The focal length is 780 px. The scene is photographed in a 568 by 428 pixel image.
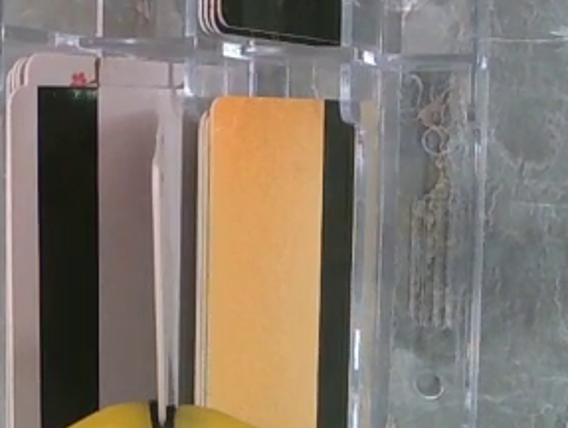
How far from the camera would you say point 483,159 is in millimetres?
198

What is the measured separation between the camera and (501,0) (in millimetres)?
193

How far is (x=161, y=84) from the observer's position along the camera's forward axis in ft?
0.418

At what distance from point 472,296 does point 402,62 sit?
2.39 inches

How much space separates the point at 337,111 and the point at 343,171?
0.013 meters

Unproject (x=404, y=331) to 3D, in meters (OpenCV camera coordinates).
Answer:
(0.030, 0.030, 0.206)

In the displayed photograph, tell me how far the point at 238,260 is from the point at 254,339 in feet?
0.054

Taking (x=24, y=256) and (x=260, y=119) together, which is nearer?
(x=24, y=256)

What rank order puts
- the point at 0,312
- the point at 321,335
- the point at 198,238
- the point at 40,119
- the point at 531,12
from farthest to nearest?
the point at 0,312, the point at 531,12, the point at 321,335, the point at 198,238, the point at 40,119

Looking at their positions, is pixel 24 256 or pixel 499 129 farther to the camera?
pixel 499 129

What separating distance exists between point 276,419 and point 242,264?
3.4 centimetres

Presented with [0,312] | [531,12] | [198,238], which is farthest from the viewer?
[0,312]

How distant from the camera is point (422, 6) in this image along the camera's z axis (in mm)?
196

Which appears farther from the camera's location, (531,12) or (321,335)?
(531,12)

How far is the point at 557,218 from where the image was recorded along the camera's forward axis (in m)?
0.198

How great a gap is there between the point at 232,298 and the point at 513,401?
3.80 inches

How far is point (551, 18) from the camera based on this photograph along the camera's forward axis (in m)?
0.192

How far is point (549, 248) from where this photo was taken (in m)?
0.199

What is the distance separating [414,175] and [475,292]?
3.3 cm

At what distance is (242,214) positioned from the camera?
5.54 inches

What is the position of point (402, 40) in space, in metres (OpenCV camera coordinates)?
(0.029, -0.044, 0.197)

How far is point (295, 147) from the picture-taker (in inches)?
5.93

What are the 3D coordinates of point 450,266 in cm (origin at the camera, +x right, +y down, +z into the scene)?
(4.1, 1.3, 20.3)
